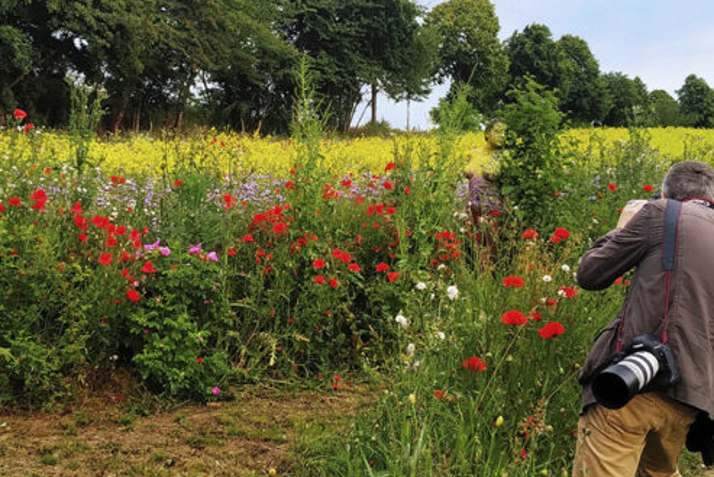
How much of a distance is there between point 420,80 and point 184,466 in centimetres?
4110

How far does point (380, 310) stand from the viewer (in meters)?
5.36

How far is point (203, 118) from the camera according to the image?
3436cm

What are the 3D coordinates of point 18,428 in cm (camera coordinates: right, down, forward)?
(-189, 105, 401)

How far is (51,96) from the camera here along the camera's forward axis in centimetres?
3100

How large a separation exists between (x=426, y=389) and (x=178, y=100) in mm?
32722

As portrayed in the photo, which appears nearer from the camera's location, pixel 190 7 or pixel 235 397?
pixel 235 397

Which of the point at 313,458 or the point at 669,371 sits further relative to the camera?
the point at 313,458

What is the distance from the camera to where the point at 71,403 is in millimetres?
4384

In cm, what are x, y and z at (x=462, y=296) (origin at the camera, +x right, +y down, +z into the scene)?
(57, 33, 424)

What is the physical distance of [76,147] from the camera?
19.0 feet

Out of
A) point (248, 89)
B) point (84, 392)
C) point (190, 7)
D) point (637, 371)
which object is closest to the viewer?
point (637, 371)

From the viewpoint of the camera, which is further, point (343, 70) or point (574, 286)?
point (343, 70)

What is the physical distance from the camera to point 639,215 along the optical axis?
9.79 feet

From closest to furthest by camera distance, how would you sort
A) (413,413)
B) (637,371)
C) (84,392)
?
(637,371) → (413,413) → (84,392)

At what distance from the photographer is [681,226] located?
2.90m

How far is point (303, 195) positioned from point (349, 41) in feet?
116

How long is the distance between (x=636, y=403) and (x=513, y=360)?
963 mm

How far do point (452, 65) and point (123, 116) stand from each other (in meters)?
26.5

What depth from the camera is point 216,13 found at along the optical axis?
32.6 metres

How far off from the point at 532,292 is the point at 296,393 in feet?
5.43

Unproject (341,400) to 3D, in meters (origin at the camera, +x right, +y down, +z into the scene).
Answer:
(-0.11, 1.00, 4.62)

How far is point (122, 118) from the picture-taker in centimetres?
3237
